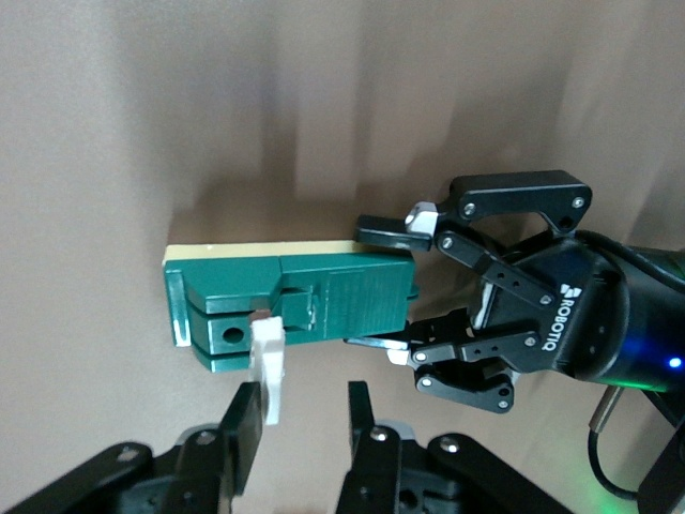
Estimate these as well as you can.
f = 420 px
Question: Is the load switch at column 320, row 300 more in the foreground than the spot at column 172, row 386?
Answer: Yes.

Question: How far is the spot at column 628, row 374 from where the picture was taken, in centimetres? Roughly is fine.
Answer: 20

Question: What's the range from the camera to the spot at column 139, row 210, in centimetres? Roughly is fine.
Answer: 19

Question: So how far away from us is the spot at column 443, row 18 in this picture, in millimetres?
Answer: 179

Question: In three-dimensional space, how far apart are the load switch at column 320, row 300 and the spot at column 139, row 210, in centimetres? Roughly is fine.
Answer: 9

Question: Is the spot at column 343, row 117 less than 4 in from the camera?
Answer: No.

